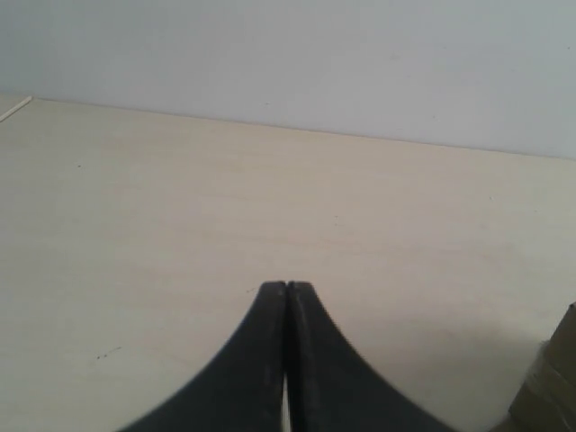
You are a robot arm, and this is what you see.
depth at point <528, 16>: 594 mm
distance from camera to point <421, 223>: 503 mm
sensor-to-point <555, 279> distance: 445 mm
